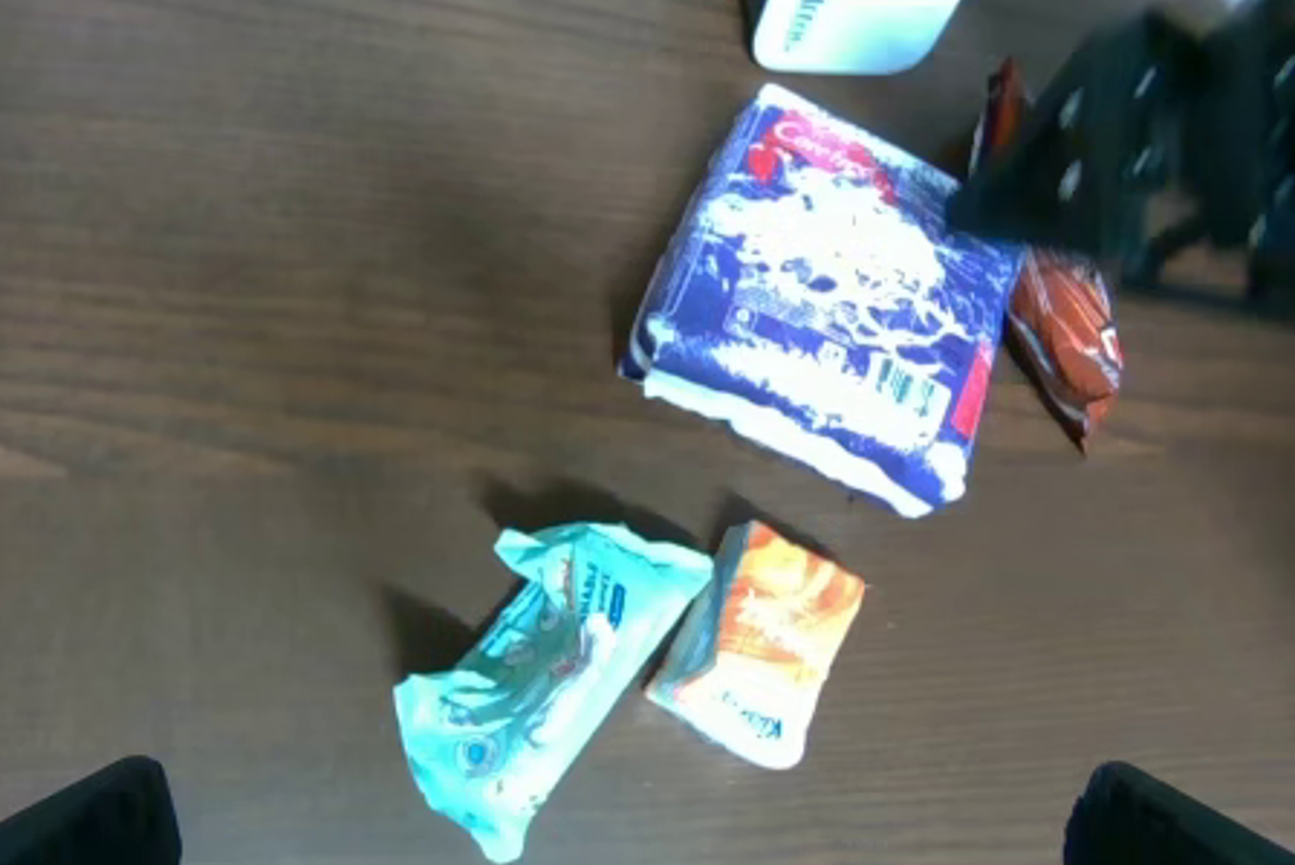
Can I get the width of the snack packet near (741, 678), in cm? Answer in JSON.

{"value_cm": 5.2}

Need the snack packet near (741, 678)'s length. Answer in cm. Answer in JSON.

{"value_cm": 7.3}

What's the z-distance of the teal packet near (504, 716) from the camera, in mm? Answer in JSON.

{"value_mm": 295}

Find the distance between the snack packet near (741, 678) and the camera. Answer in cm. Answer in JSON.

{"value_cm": 31.8}

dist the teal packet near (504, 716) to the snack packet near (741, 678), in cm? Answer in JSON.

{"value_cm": 8.1}

